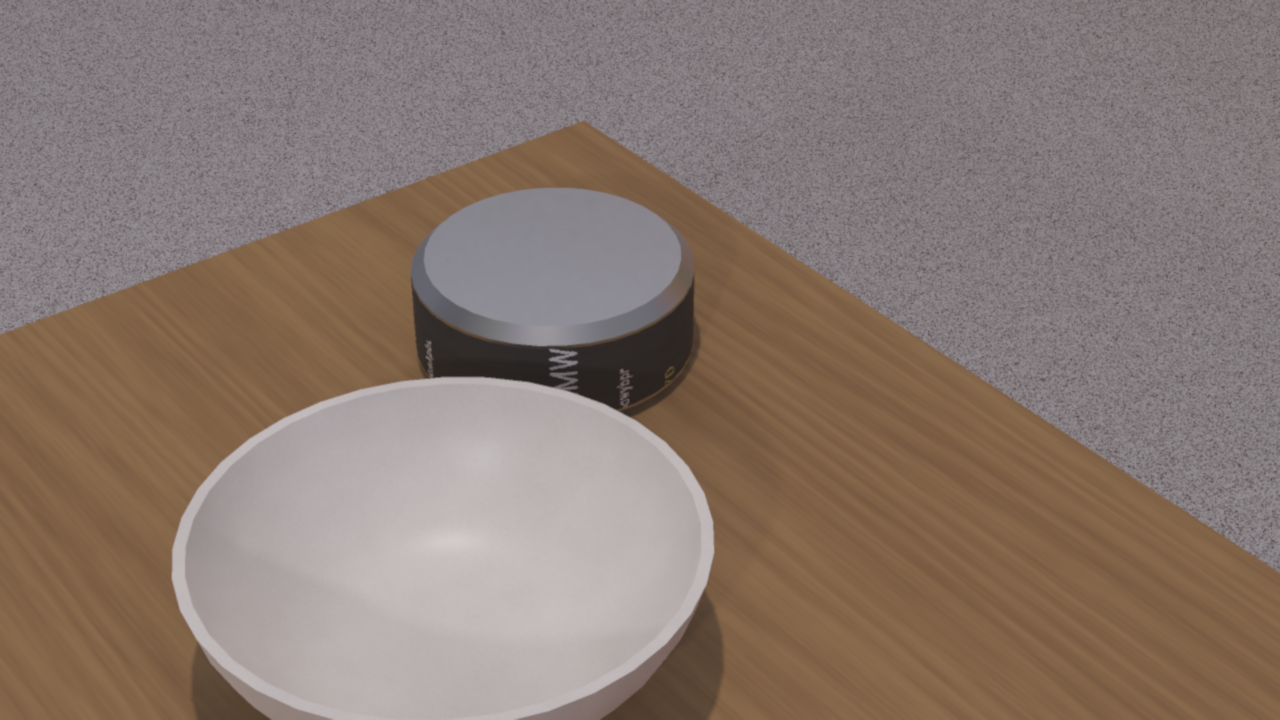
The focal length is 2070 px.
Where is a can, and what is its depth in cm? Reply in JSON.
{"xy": [556, 295], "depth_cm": 60.2}
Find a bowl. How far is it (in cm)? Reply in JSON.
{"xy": [444, 556], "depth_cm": 55.4}
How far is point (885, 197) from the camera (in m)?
1.911
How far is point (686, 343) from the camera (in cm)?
62.3
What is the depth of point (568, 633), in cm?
53.1
